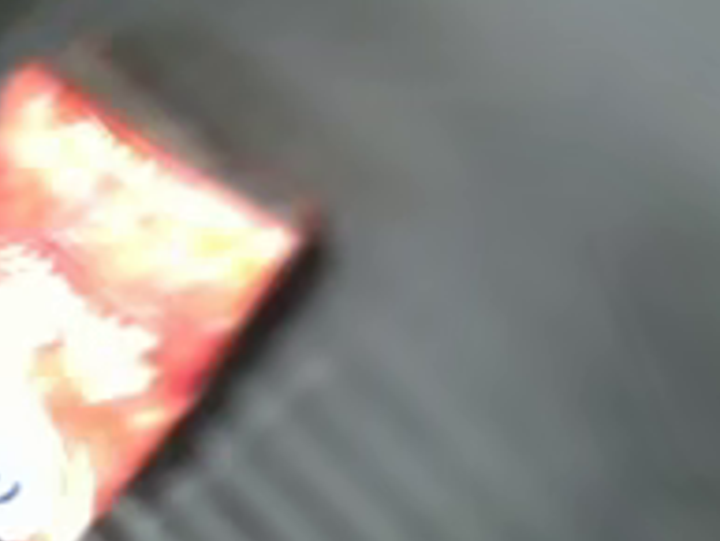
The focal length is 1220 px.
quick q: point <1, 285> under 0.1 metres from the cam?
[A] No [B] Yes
[A] No
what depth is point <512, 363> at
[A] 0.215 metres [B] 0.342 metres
[A] 0.215 metres
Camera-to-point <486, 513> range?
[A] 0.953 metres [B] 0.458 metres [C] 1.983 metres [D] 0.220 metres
[D] 0.220 metres
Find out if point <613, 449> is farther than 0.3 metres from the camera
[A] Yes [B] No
[B] No
